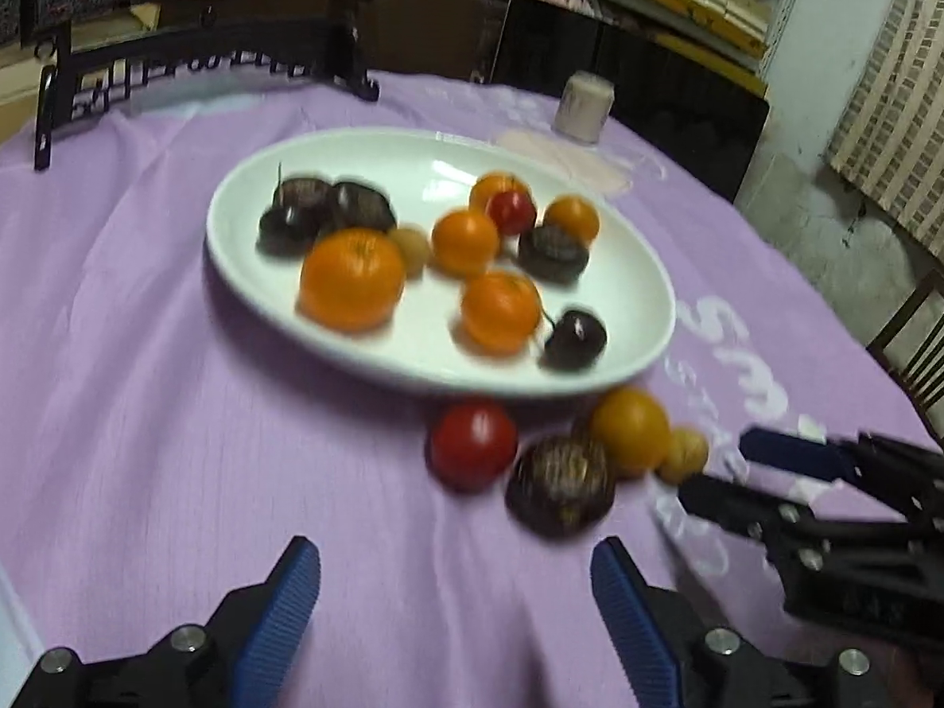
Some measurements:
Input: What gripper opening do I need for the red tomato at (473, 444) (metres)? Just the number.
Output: 0.033
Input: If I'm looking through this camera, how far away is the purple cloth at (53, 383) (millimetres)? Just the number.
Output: 154
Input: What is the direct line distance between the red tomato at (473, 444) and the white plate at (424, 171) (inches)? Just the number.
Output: 9.6
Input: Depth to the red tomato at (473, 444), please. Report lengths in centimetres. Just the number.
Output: 16.3
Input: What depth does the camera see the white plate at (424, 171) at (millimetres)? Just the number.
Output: 319
